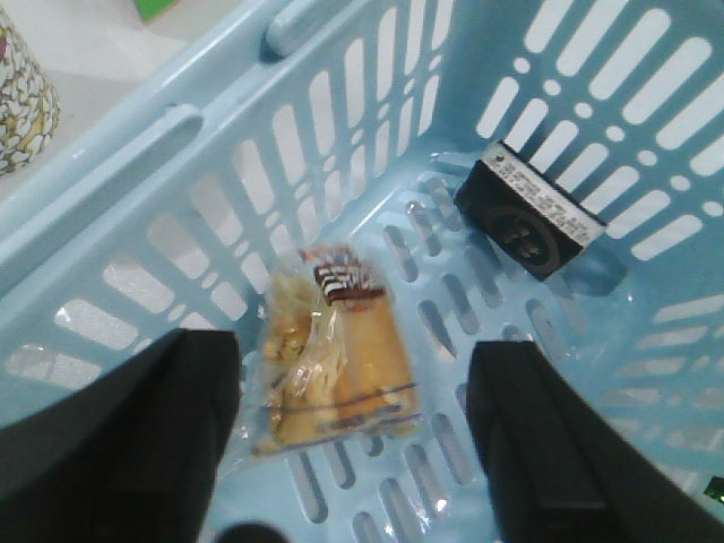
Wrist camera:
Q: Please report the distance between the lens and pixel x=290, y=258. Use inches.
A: 11.1
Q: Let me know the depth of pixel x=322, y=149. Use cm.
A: 24.2
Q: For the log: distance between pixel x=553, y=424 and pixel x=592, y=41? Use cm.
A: 20.7
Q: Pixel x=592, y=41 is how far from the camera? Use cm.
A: 24.3
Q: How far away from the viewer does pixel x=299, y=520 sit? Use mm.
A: 287
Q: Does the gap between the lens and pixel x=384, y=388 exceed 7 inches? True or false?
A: true
